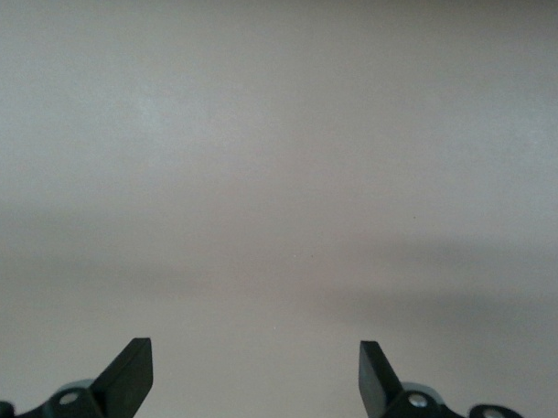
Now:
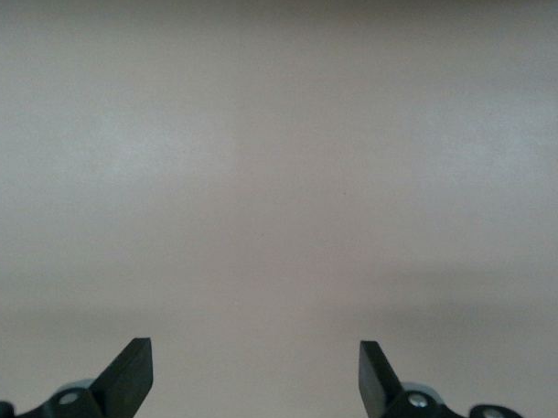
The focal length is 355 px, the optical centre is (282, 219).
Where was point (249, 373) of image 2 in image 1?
[282, 403]
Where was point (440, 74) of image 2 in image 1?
[557, 80]
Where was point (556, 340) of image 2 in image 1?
out of view
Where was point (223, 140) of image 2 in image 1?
[277, 141]
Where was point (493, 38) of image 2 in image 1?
out of view
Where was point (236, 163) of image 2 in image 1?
[290, 169]
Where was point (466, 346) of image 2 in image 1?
[539, 406]
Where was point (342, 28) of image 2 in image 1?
[438, 14]
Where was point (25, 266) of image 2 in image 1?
[47, 262]
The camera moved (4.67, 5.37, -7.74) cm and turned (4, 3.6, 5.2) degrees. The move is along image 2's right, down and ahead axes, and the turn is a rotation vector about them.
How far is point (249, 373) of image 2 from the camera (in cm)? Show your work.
Match in image 1: (282, 403)
Lens distortion: small
Without the rotation = (282, 403) rotated by (-4, -3.6, -5.2) degrees = (278, 436)
Disparity in y = 436 - 373 = 63 px
Pixels from centre = 436 - 219 = 217 px
Depth = (focal length * move down - pixels from centre * move ahead) / disparity = (355 * 5.37 - 217 * (-7.74)) / 63 = (1906.35 - (-1679.58)) / 63 = 3585.93 / 63 = 56.9 cm
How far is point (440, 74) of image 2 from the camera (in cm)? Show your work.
Match in image 1: (557, 80)
Lens distortion: small
Without the rotation = (557, 80) rotated by (-4, -3.6, -5.2) degrees = (505, 92)
Disparity in x = 505 - 440 = 65 px
Pixels from centre = 505 - 282 = 223 px
Depth = (focal length * move right - pixels from centre * move ahead) / disparity = (355 * 4.67 - 223 * (-7.74)) / 65 = (1657.85 - (-1726.02)) / 65 = 3383.87 / 65 = 52.1 cm
